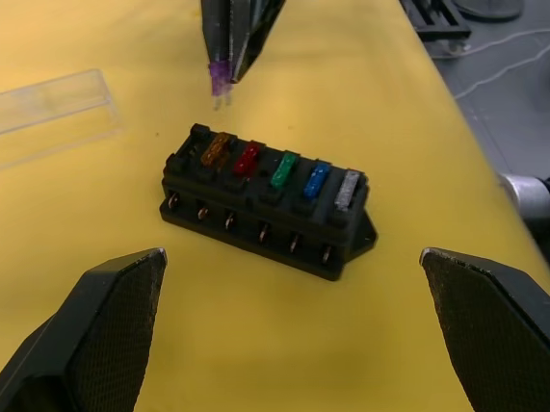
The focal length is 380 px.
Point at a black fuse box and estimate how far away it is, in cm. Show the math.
Pixel: (222, 194)
Opposite edges: (165, 168), (376, 236)
Apparent size = √((376 - 165)² + (236 - 168)²) = 222 px
Physical size ≈ 10.5 cm
Distance = focal length · physical size / apparent size = 380 · 10.5 / 222 = 18.0 cm
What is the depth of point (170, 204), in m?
0.186
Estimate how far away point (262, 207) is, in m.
0.164
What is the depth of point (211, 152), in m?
0.178
